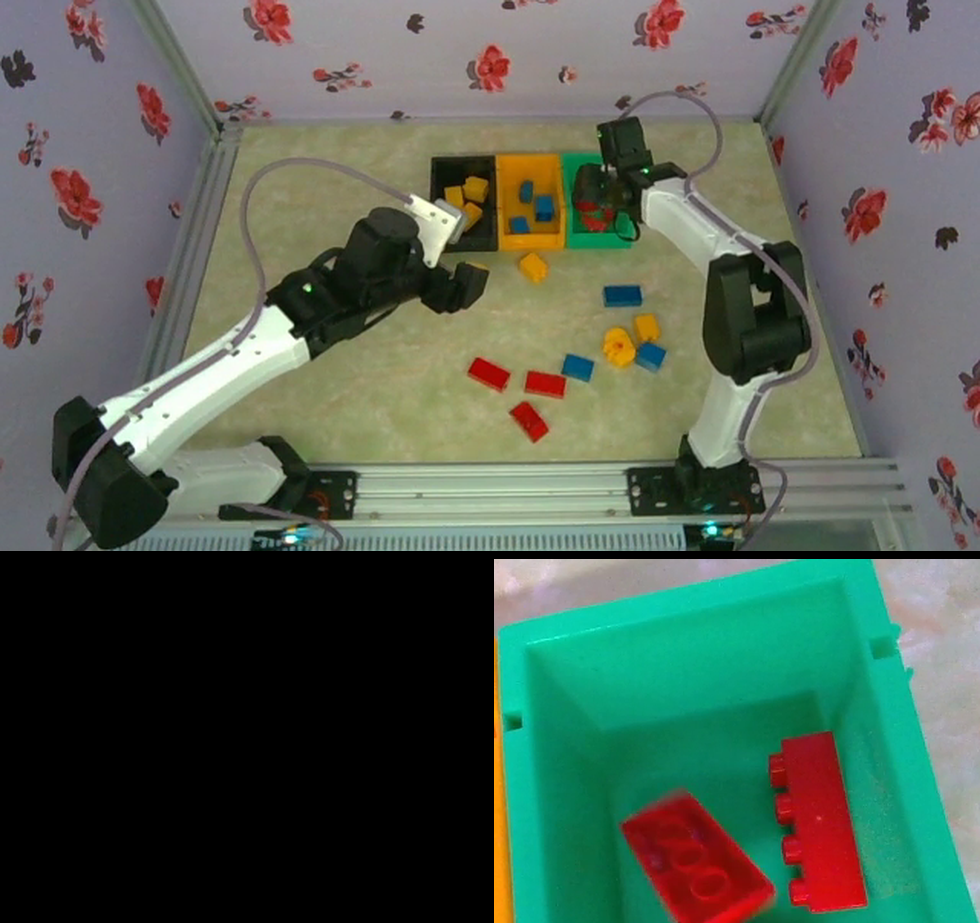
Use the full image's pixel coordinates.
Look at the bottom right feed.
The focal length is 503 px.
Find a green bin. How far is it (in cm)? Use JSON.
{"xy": [691, 607], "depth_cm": 15.4}
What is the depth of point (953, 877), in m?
0.126
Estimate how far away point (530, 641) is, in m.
0.161
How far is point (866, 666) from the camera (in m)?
0.143
